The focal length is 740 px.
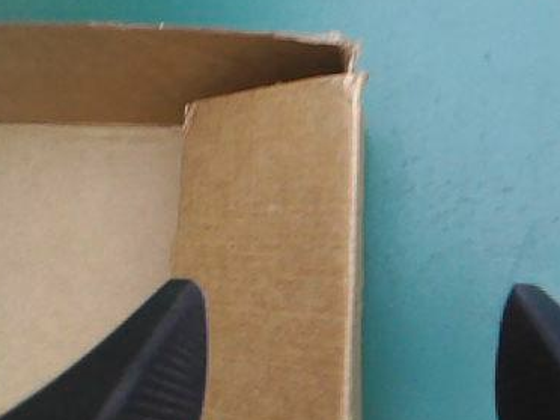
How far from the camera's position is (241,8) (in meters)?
0.389

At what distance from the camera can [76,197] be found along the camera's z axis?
15.18 inches

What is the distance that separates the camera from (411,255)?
0.356m

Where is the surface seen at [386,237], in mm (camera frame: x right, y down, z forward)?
(51, 13, 358)

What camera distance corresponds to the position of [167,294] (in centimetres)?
11.5

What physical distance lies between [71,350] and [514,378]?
0.985 ft

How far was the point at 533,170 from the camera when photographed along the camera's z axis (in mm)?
351

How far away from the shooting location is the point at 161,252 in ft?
1.235

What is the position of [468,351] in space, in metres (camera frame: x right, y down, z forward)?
(0.087, 0.065, 0.345)

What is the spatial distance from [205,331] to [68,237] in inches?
10.85

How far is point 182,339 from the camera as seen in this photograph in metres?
0.109

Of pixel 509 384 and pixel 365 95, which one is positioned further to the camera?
pixel 365 95

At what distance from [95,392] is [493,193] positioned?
0.960 ft

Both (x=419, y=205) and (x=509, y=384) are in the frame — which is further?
(x=419, y=205)

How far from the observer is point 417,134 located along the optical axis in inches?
14.30

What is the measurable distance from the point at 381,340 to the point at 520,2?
0.183 metres

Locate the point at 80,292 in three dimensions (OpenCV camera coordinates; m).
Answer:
(-0.096, 0.040, 0.380)

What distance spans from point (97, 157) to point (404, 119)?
15.7 cm

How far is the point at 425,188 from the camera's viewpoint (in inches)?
14.13
